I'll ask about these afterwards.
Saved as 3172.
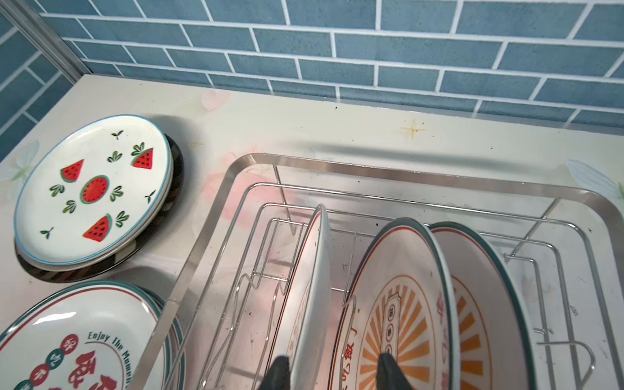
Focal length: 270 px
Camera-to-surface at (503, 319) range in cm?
about 11.3 cm

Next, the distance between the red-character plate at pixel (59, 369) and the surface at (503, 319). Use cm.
about 40.0 cm

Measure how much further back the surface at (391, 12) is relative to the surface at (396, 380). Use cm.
about 27.2 cm

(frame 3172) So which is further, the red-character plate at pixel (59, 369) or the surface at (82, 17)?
the surface at (82, 17)

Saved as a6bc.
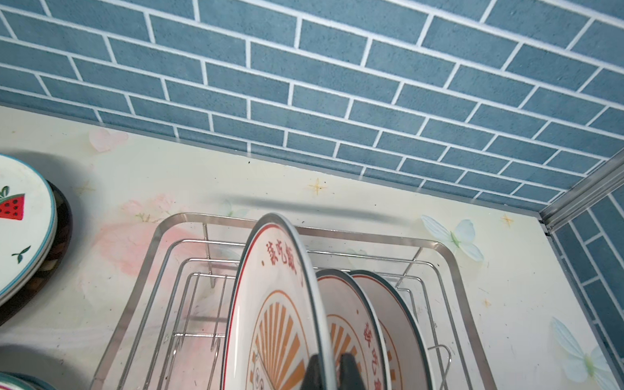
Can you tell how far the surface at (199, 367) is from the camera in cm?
about 28.9 cm

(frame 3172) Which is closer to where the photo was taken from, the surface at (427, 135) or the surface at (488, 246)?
the surface at (488, 246)

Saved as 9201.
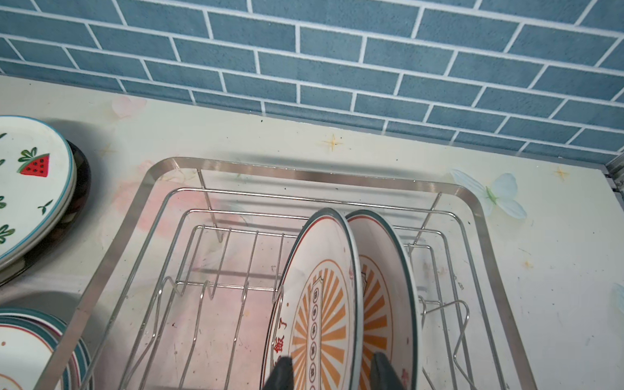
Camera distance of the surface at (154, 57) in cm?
about 46.2 cm

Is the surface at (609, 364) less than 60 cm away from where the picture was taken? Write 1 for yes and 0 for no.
1

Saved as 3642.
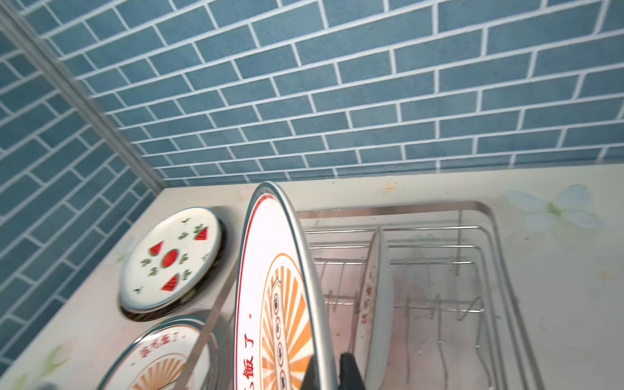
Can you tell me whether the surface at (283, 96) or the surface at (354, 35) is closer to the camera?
the surface at (354, 35)

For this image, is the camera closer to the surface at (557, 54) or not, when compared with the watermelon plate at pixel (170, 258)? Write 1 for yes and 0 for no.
1

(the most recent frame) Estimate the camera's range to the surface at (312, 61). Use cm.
about 47.8 cm

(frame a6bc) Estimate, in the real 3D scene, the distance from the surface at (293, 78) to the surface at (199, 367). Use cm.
about 36.5 cm

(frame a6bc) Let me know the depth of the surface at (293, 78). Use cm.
about 41.1 cm

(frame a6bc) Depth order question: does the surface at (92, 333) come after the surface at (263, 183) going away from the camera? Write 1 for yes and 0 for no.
0

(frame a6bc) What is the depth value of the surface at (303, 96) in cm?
about 43.1 cm

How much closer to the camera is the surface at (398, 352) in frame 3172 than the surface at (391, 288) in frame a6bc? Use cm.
4.1 cm

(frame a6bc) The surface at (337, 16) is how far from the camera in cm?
about 34.9 cm

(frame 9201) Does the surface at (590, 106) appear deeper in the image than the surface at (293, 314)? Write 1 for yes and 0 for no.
1

